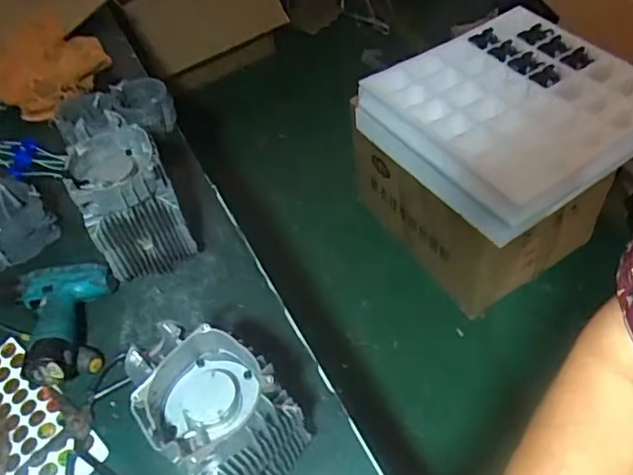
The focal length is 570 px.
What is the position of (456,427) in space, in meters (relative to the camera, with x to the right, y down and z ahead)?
(0.361, 0.489, 1.437)

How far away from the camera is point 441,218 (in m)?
1.523

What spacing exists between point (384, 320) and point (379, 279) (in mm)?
296

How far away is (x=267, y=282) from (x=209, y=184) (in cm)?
23.8

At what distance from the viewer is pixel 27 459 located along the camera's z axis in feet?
2.388

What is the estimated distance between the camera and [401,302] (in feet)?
5.409

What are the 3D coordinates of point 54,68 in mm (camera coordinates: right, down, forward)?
(-536, -346, 1201)

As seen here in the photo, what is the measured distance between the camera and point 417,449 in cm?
139.8

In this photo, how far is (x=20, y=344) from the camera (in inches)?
32.73

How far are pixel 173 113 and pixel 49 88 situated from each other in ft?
0.821

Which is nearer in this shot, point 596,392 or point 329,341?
point 596,392

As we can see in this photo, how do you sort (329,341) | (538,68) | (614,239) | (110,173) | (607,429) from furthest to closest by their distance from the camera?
(614,239) → (329,341) → (538,68) → (110,173) → (607,429)

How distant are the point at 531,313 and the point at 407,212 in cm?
46.6

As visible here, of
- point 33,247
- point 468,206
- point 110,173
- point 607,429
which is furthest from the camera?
point 468,206

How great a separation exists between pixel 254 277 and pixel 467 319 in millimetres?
916

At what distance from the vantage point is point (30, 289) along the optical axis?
835 millimetres

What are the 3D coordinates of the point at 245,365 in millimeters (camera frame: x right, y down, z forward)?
(-73, 133, 594)

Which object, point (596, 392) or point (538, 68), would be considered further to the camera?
point (538, 68)

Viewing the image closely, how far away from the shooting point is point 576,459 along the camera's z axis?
36.1 centimetres

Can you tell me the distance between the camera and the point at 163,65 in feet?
7.053

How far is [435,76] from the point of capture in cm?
132.5

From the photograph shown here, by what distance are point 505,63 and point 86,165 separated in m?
1.007

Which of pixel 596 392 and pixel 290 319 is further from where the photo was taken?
pixel 290 319
